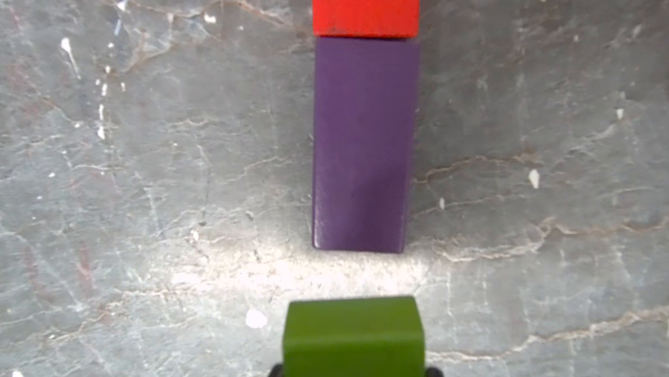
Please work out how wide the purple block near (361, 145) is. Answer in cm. about 3.0 centimetres
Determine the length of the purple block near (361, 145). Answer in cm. about 6.0 centimetres
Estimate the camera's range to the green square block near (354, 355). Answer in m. about 0.081 metres
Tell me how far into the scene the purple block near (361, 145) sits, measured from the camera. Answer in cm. about 11.2 centimetres
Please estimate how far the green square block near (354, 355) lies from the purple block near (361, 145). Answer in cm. about 5.4 centimetres
